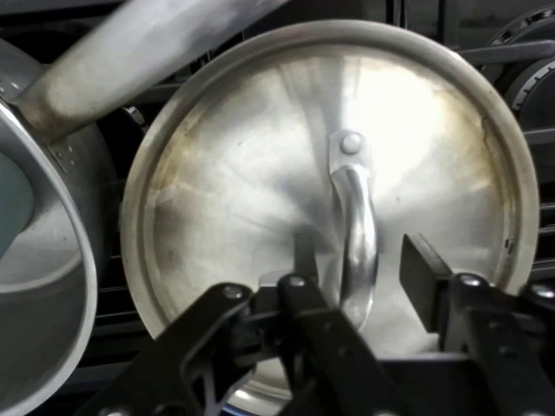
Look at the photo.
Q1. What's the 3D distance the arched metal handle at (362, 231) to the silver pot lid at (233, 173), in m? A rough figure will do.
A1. 0.06

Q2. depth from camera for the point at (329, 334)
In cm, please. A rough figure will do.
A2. 9

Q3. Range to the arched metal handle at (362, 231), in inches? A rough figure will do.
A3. 6

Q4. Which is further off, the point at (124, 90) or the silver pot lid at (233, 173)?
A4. silver pot lid at (233, 173)

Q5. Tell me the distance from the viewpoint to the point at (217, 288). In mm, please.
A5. 120

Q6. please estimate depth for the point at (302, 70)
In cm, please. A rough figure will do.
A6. 18

